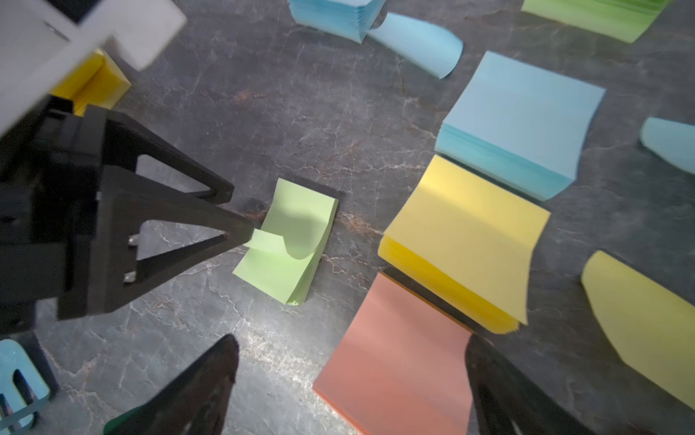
In gripper terms, how much left/right and up/down until the tool tip points at the curled blue page at [418, 40], in cm?
=> right: 5.5; up: 11.6
Forward distance along the gripper's axis, fingertips to the curled blue page at [418, 40], in cm?
=> 17.6
